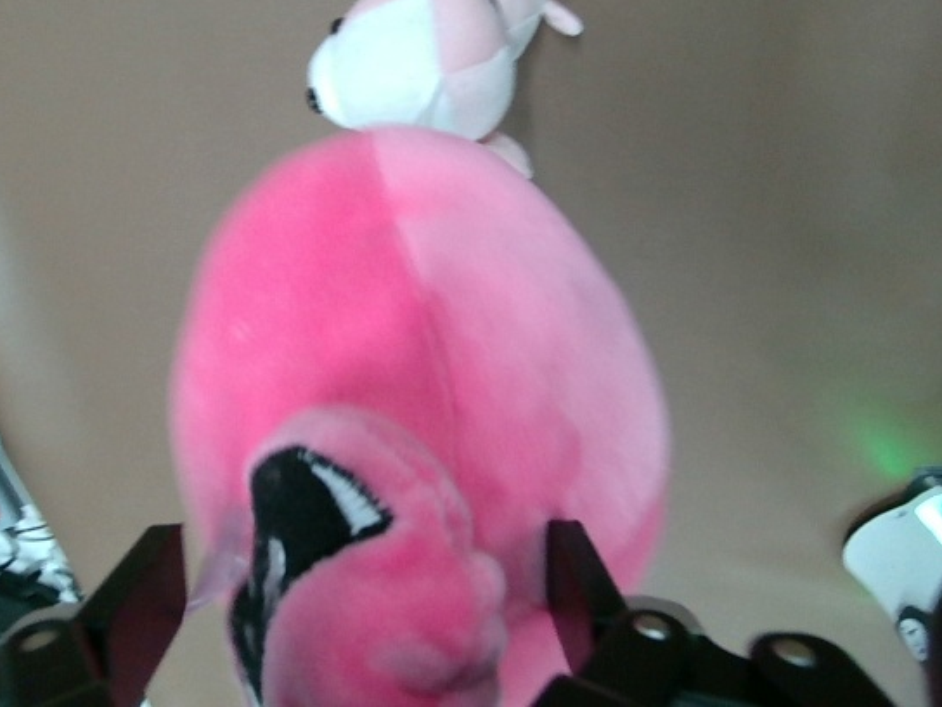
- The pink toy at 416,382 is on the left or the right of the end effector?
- right
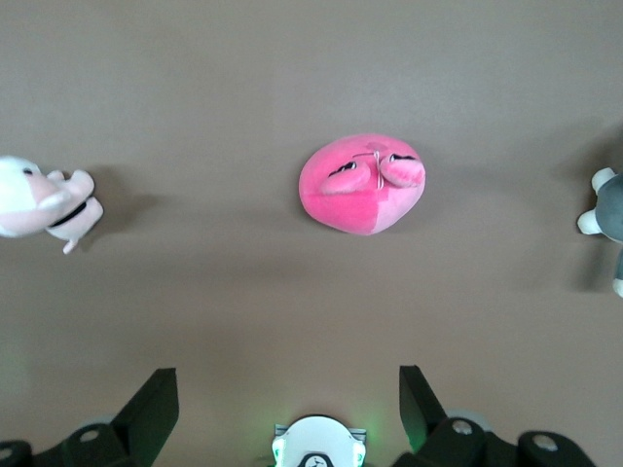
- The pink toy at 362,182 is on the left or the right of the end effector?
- right
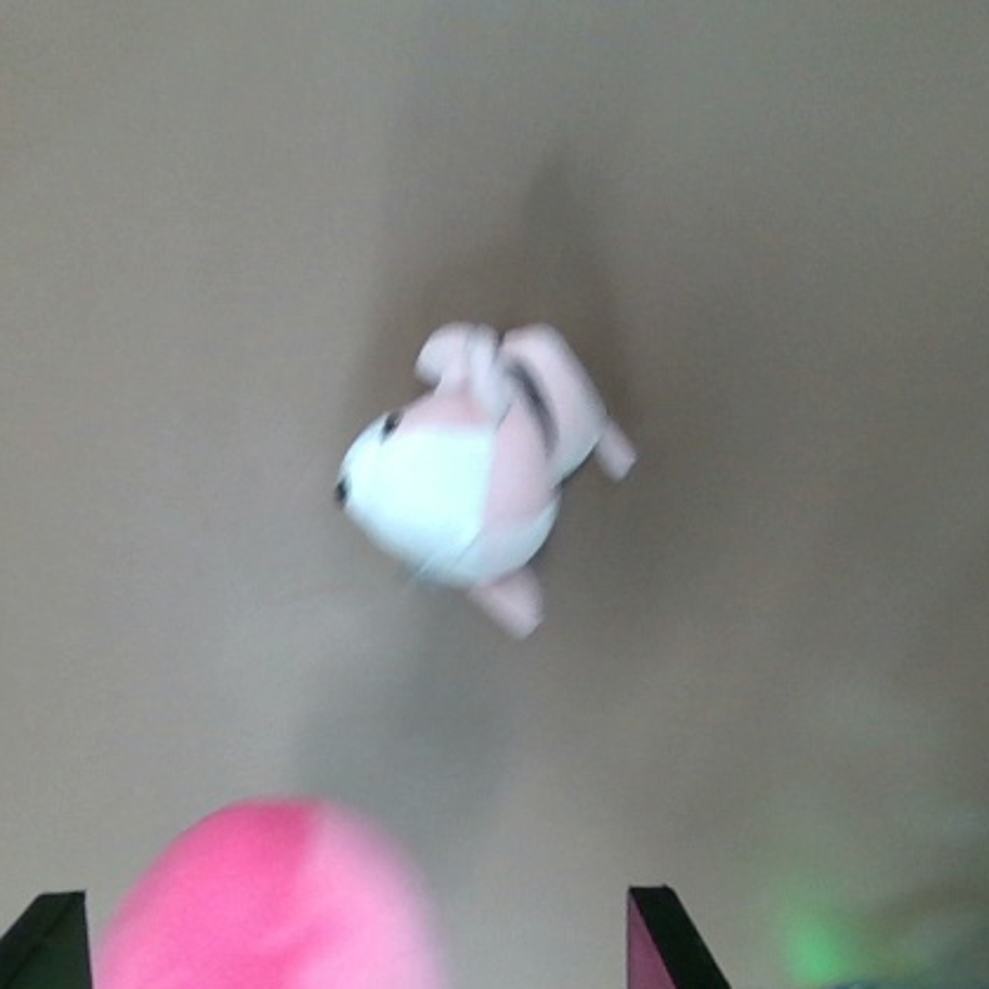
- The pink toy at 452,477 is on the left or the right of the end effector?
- right
